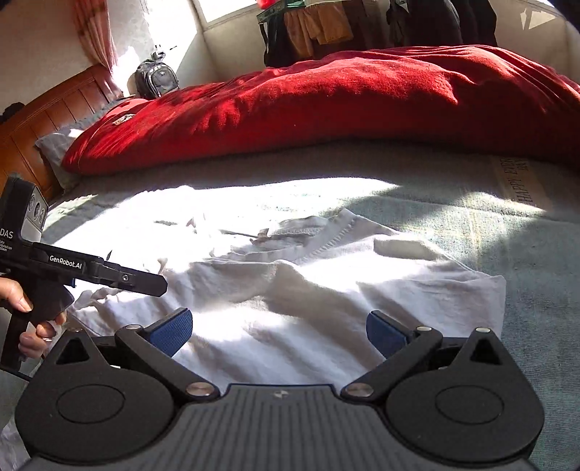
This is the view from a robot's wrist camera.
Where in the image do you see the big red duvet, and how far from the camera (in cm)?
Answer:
326,105, 36 cm
